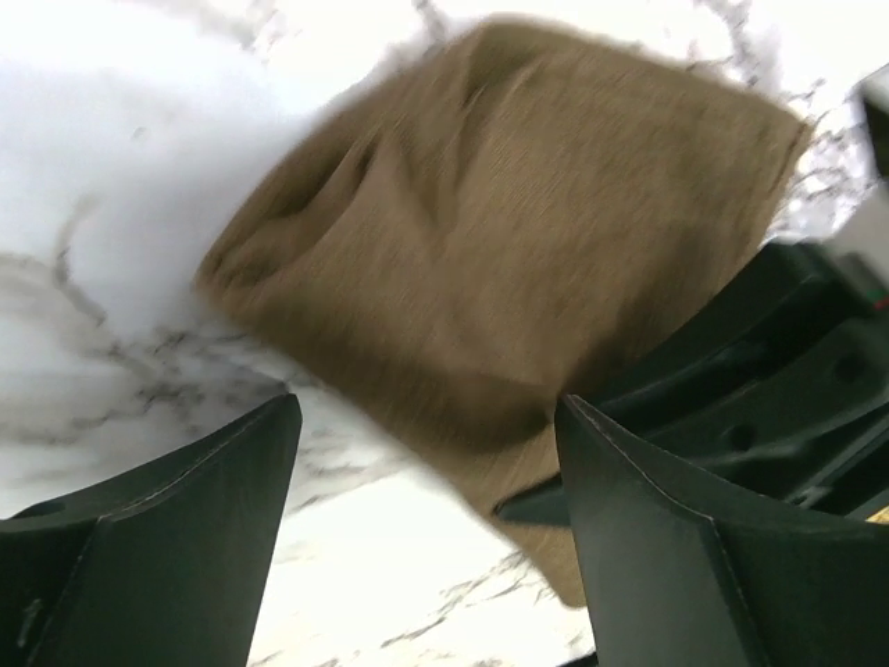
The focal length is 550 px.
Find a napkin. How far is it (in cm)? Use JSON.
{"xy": [514, 264], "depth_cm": 16.9}
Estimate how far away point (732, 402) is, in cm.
15.6
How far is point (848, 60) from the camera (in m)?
0.224
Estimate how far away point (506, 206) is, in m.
0.159
